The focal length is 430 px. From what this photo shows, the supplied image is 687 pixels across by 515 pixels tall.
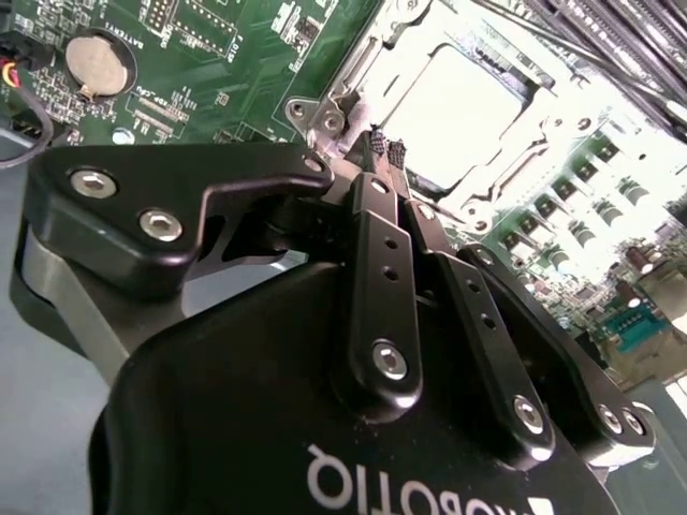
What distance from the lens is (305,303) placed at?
83 mm

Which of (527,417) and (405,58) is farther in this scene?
(405,58)

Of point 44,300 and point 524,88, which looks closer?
point 44,300

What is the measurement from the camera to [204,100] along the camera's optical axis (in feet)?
0.514

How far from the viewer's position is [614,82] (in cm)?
15.2

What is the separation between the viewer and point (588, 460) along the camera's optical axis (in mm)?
89

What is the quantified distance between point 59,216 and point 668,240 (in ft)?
0.771

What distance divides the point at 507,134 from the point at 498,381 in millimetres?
110

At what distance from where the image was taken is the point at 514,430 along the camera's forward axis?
0.070 metres

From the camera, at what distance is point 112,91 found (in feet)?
0.491

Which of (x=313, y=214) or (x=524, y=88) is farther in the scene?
(x=524, y=88)

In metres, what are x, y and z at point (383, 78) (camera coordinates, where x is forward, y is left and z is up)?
(0.145, -0.015, 0.061)

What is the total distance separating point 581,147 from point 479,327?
0.118 m

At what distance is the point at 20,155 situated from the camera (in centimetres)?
14.3

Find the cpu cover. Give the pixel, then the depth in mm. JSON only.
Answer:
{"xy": [529, 164], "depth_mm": 167}

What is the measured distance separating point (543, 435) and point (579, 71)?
13.2 cm

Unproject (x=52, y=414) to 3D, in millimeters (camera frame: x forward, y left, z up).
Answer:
(258, 177, -98)

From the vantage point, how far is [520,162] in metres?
0.166
